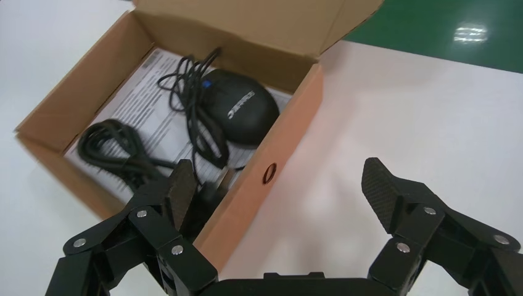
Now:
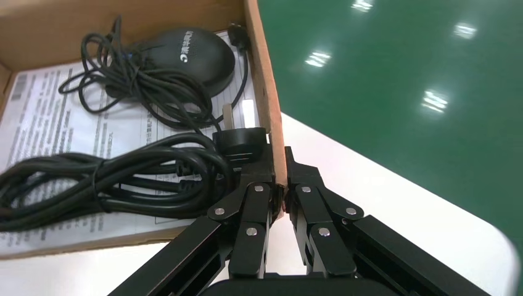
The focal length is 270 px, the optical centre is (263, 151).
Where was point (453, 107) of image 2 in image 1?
out of view
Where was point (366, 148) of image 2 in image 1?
out of view
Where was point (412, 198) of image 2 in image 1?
out of view
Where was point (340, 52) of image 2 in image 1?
out of view
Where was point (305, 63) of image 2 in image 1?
out of view
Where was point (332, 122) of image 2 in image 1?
out of view
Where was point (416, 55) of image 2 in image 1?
out of view
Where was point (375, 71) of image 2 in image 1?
out of view
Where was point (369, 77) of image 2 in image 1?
out of view
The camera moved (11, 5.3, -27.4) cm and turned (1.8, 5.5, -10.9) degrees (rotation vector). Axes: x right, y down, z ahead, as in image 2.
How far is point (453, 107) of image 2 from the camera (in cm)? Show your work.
In image 1: out of view, so can't triangulate
Depth ≈ 48.9 cm
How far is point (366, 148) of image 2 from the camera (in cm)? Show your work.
In image 1: out of view, so can't triangulate
Depth ≈ 47.2 cm
